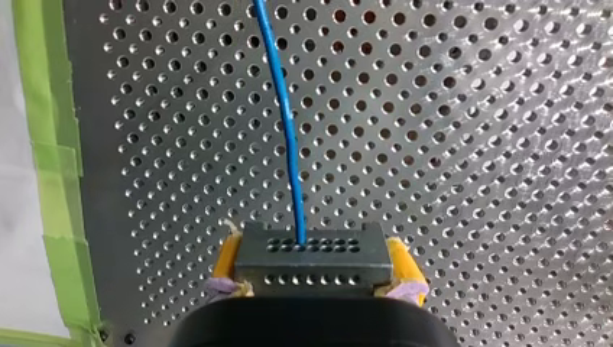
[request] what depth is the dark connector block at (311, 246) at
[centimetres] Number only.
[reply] 12.2
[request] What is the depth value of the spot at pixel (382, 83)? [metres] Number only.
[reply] 0.315
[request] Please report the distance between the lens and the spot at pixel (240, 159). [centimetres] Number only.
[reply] 35.4
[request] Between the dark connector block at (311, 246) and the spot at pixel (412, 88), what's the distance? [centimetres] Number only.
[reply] 22.4
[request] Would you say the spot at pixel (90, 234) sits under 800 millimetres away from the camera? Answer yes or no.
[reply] Yes
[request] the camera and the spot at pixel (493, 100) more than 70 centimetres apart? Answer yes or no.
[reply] No
